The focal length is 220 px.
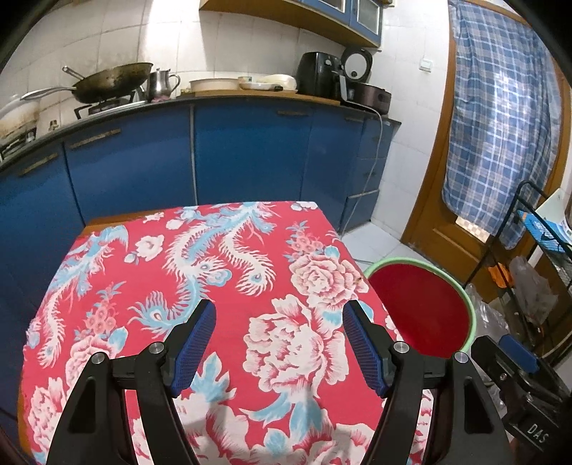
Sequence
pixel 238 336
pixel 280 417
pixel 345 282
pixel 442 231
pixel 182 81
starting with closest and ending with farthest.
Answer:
pixel 280 417 < pixel 238 336 < pixel 345 282 < pixel 182 81 < pixel 442 231

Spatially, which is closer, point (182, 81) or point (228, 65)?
point (182, 81)

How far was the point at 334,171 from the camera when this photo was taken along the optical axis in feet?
3.355

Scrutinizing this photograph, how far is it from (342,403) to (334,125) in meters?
0.978

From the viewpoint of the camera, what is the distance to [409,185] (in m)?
1.249

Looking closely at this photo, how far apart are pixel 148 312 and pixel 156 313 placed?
1.2 cm

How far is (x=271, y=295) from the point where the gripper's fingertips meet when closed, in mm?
165

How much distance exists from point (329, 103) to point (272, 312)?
836mm

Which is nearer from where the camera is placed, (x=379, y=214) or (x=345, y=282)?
(x=345, y=282)

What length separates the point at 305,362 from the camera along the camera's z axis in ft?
0.718

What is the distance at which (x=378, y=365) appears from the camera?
6.8 cm

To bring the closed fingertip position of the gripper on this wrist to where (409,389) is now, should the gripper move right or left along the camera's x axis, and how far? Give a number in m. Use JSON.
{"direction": "right", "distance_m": 0.041}

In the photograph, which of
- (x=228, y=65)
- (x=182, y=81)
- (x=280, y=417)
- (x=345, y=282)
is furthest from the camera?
(x=228, y=65)

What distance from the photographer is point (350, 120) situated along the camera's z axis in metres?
0.887

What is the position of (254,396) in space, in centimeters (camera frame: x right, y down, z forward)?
(-2.7, 15.2, 18.3)

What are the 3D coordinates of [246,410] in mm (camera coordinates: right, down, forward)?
(-34, 161, 170)

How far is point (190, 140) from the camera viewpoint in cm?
55.2

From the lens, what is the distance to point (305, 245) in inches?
15.14

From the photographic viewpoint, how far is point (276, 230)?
414 mm

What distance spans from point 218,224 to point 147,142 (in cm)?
34.4

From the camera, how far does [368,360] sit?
0.250ft

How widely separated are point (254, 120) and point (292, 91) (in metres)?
0.456

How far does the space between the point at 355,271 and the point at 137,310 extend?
1.085 ft

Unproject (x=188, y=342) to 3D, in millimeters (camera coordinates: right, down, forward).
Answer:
(-38, 40, 78)

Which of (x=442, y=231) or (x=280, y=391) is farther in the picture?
(x=442, y=231)

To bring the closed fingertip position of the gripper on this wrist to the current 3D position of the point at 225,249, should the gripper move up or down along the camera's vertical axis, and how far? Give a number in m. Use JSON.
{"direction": "up", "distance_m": 0.027}

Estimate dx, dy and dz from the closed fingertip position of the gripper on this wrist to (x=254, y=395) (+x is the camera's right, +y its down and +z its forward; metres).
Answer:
(-0.028, 0.117, 0.054)
